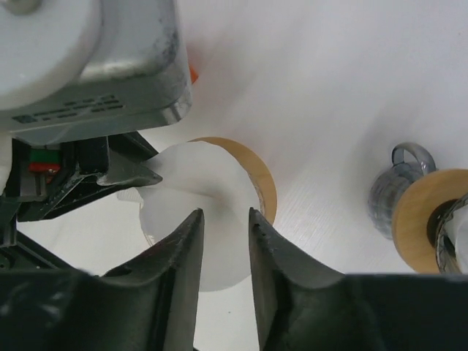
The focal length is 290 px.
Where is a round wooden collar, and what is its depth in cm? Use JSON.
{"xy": [441, 186], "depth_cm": 28.3}
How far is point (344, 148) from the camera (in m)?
0.39
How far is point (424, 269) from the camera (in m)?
0.29
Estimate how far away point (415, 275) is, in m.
0.03
